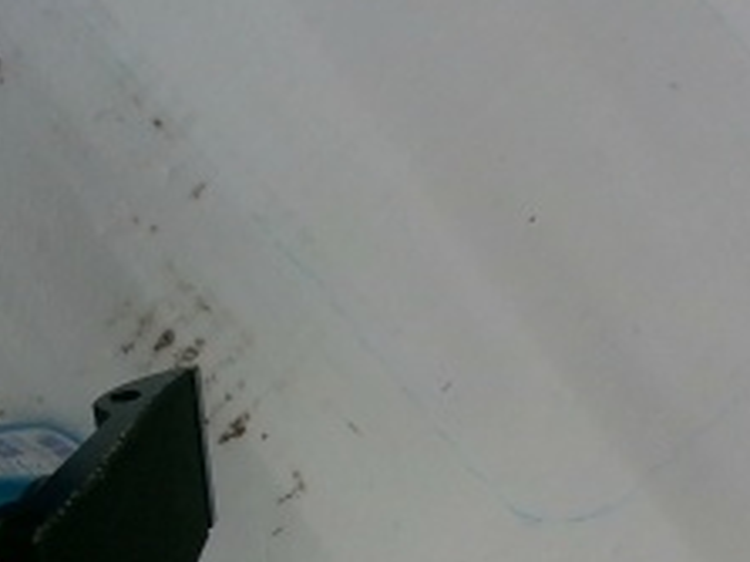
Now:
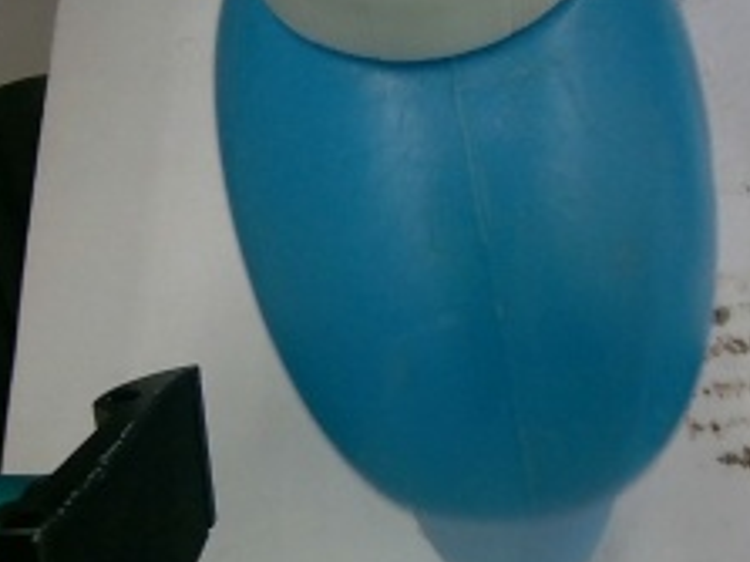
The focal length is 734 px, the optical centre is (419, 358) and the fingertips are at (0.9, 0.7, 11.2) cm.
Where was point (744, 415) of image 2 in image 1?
[219, 400]
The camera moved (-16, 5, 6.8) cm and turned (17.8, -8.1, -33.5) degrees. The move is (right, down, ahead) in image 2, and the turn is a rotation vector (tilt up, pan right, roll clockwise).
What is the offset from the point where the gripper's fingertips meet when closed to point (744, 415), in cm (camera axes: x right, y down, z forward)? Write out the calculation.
In image 1: (219, 400)
Lens distortion: small
With the camera's turn undone = (219, 400) rotated by (-17.8, 8.1, 33.5) degrees = (260, 529)
Shift in x = 260 - 744 = -484 px
Pixels from centre = 260 - 419 = -159 px
Depth = (focal length × move right - pixels from centre × move ahead) / shift = (734 × (-16) - (-159) × 6.8) / (-484) = (-11744 - (-1081.2)) / (-484) = -10662.8 / (-484) = 22.0 cm
Right of the camera = (x - centre x) × depth / focal length = (744 - 419) × 22.0 / 734 = 9.7 cm
Down from the camera = (y - centre y) × depth / focal length = (415 - 358) × 22.0 / 734 = 1.7 cm
Offset = (right, down, depth) - fingertips = (9.7, 1.7, 22.0) - (0.9, 0.7, 11.2) = (8.8, 1.0, 10.8) cm
Would closing now pinch that exact spot? no
